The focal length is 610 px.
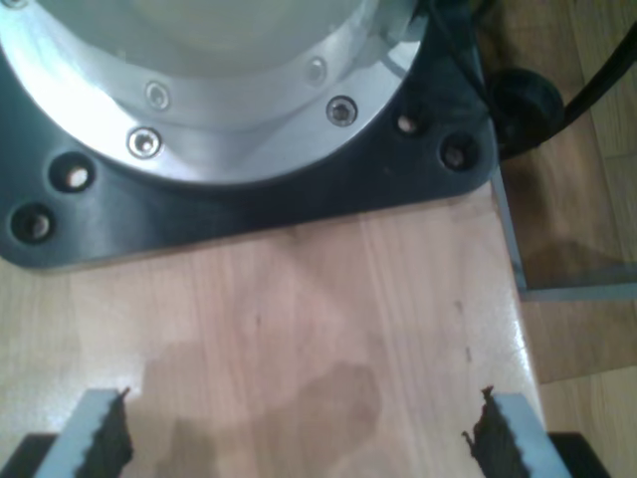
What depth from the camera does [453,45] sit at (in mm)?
165

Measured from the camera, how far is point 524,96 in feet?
0.56

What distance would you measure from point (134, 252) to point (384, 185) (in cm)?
7.1

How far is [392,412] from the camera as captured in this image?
174mm

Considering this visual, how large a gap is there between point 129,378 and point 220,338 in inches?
1.06

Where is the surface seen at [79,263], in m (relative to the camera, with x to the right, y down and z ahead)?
(-0.065, 0.005, 0.165)

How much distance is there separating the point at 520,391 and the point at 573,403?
72.7 centimetres

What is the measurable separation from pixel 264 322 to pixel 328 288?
2.1 centimetres

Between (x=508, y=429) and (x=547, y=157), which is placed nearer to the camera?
(x=508, y=429)

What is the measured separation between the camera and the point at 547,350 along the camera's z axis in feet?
2.71

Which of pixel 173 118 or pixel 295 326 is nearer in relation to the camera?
pixel 173 118

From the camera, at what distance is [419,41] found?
0.16 meters

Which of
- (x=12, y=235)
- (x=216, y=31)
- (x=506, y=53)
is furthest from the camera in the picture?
(x=506, y=53)

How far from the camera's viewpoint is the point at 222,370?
0.17 m

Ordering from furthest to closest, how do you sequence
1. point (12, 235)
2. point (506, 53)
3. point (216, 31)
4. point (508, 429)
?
point (506, 53)
point (12, 235)
point (508, 429)
point (216, 31)

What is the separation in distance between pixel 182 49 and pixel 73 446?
0.07 m

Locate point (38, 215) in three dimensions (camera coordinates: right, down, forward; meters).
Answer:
(-0.077, -0.008, 0.168)

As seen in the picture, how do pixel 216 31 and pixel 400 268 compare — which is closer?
pixel 216 31

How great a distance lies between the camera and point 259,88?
0.365 feet

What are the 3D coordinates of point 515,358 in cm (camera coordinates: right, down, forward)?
(5.6, 3.3, 17.6)

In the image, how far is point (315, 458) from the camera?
0.17 m

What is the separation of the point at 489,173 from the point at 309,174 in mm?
52

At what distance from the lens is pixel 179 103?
115 millimetres
